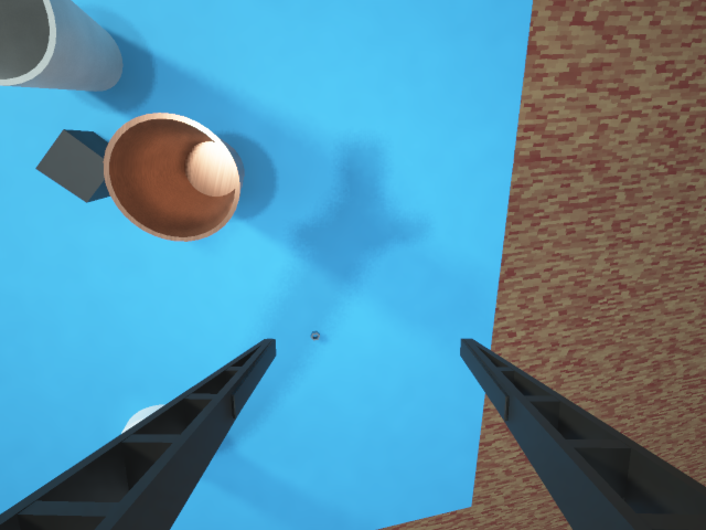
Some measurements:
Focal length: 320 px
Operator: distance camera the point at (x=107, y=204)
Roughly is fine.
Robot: 29 centimeters.
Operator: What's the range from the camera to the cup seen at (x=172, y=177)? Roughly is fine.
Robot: 26 centimeters.
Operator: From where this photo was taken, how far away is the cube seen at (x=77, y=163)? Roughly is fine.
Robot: 24 centimeters.
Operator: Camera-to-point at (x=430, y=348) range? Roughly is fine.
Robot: 41 centimeters.
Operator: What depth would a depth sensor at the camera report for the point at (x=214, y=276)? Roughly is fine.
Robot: 33 centimeters.
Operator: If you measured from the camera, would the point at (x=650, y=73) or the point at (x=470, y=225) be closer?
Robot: The point at (x=470, y=225).
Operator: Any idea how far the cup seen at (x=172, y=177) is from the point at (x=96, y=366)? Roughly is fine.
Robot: 23 centimeters.
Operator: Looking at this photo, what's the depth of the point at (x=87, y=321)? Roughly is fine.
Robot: 32 centimeters.
